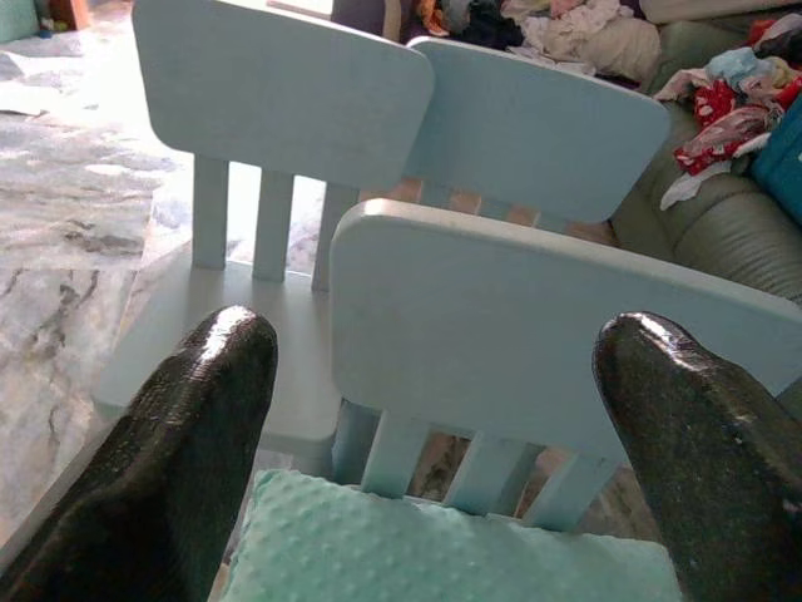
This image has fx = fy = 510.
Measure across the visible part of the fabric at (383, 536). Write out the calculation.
Real size ≈ 37.4 cm
Edge pixels: (242, 536), (612, 536)
Size in the image = 612 − 242 = 370 px
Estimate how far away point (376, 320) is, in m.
0.384
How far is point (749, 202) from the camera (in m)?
0.995
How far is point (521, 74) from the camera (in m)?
0.647
